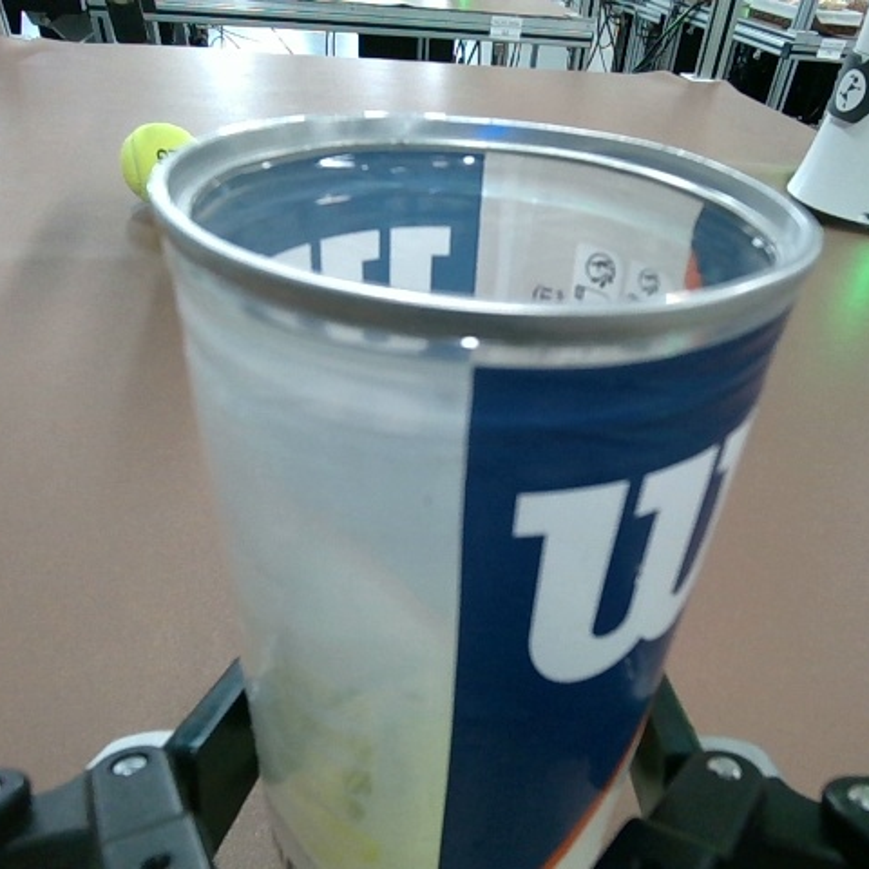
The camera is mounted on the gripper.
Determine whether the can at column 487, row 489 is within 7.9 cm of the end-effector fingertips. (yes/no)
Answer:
no
